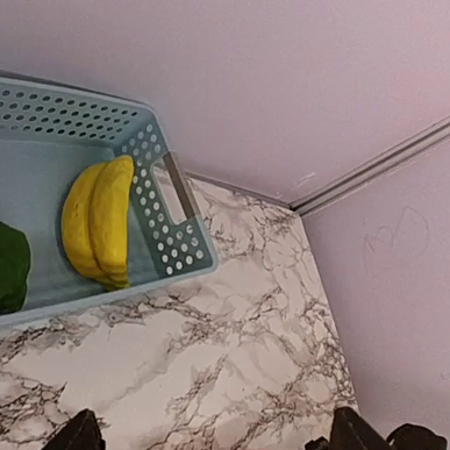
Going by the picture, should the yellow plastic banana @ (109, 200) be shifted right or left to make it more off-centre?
left
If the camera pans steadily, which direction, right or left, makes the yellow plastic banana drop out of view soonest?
right
